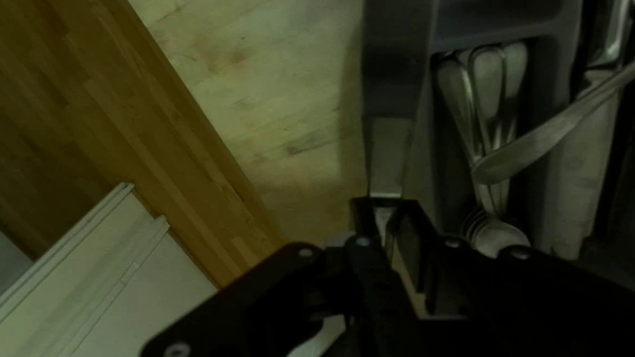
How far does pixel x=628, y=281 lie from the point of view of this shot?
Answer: 10.5 in
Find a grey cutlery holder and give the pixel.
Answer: x=550, y=32
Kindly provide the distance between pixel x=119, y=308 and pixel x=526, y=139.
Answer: 61.7 in
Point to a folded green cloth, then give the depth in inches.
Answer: not in view
